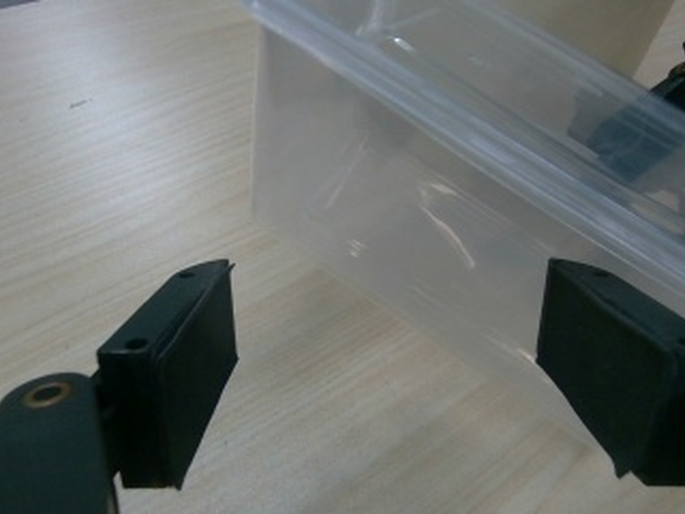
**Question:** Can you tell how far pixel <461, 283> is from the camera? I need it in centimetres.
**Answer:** 16.1

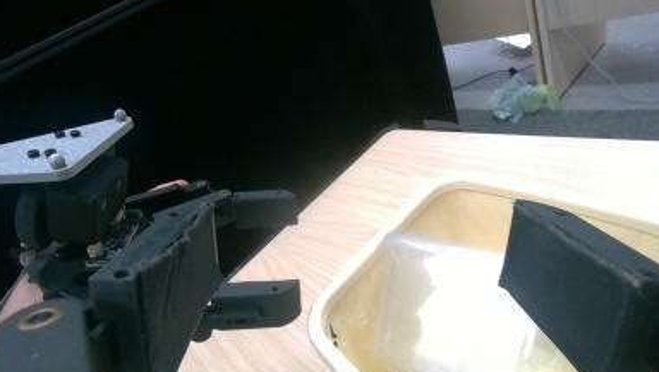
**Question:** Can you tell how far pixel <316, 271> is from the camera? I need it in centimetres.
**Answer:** 48.2

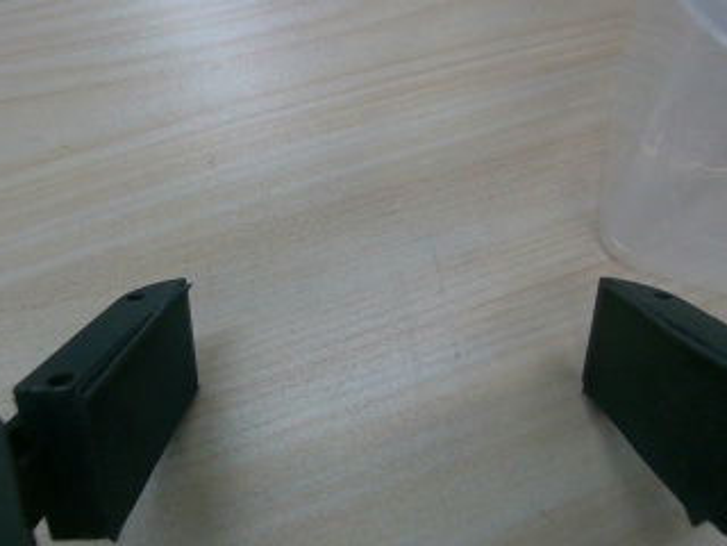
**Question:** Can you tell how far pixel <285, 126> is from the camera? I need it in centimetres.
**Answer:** 13.7

